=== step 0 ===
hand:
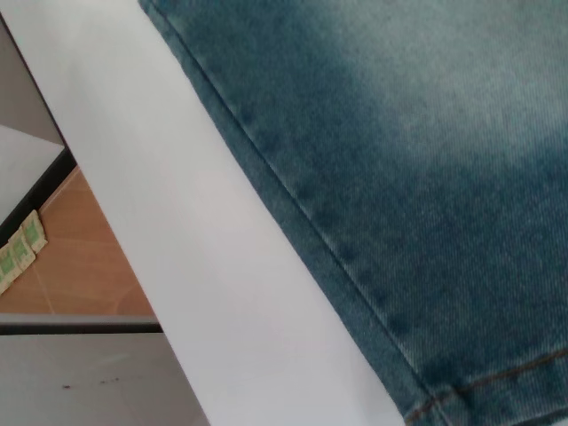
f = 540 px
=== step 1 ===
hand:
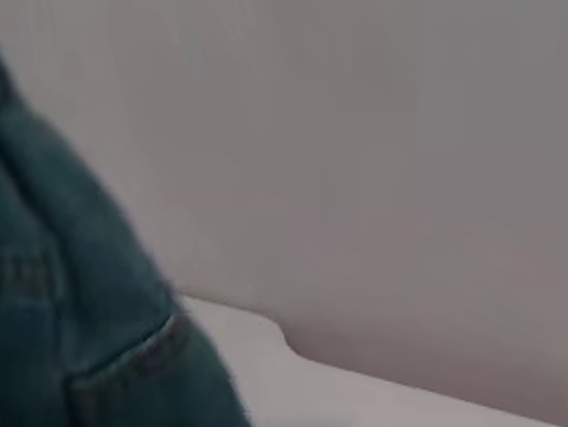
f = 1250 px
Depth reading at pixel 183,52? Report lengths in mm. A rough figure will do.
roughly 545 mm
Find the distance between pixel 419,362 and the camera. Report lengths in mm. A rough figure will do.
roughly 524 mm
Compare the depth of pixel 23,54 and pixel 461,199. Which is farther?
pixel 23,54
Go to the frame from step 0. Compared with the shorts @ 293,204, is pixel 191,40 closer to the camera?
no
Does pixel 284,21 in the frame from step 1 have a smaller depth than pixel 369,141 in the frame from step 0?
no
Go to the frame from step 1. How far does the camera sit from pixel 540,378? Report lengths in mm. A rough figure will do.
roughly 479 mm
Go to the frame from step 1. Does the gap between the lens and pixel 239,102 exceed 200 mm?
yes
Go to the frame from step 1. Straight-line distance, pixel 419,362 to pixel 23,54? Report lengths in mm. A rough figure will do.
roughly 246 mm
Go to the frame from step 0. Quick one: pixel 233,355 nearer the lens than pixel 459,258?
no
